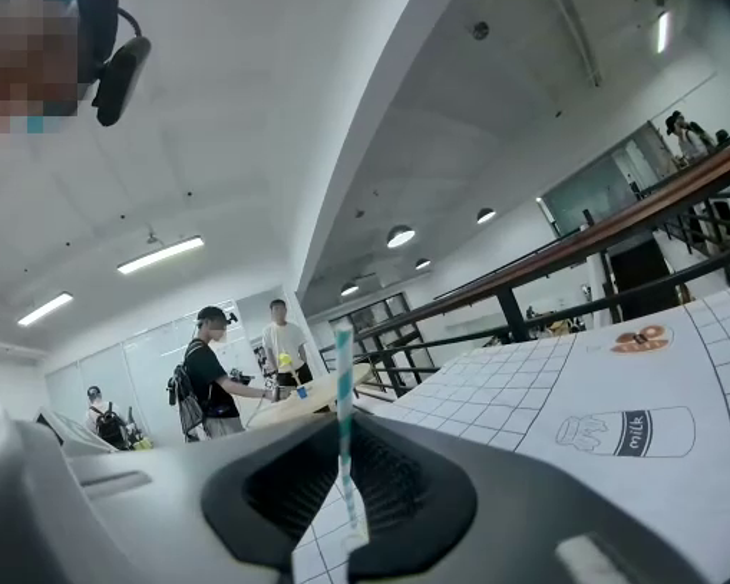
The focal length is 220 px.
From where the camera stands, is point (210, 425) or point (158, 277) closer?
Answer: point (210, 425)
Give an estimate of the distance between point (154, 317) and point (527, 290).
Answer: approx. 8.52 meters
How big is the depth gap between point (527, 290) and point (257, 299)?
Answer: approx. 1.93 meters
